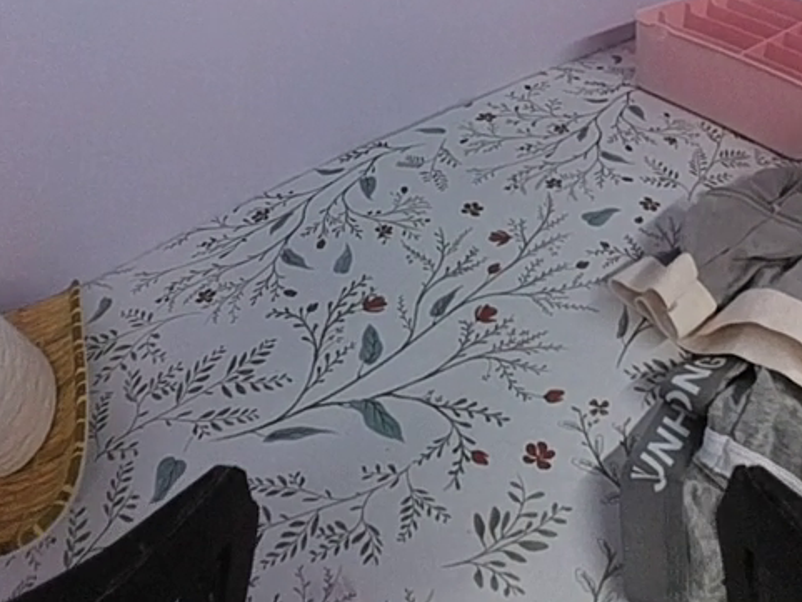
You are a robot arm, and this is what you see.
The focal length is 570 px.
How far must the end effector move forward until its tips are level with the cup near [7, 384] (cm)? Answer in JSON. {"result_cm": 10.5}
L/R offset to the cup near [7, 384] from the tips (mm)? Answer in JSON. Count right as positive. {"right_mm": -269}
